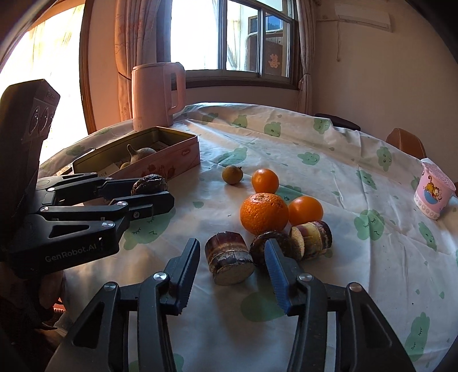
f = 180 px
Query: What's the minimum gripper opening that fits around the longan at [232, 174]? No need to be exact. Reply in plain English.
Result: The estimated width of the longan at [232, 174] is 29mm.
